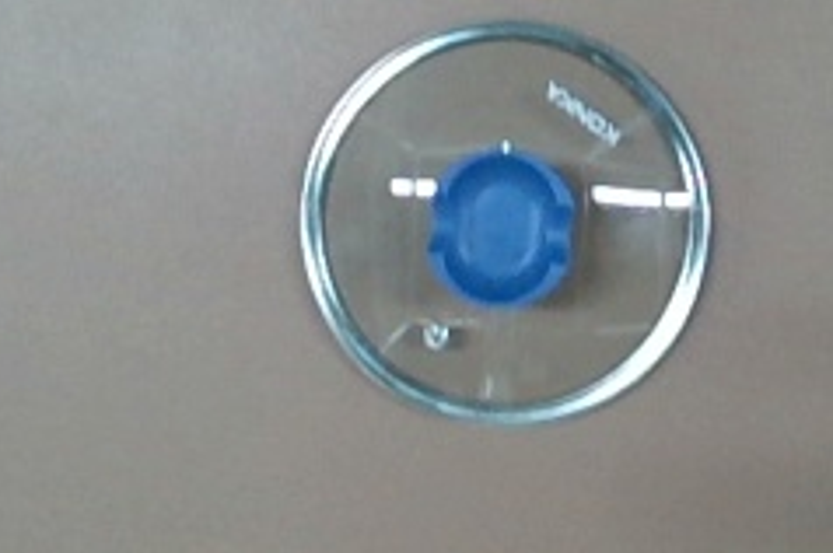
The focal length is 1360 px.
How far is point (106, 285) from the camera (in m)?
0.590
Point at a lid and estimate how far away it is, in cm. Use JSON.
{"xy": [509, 222], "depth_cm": 52.4}
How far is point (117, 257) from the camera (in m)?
0.589
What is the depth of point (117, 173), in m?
0.587
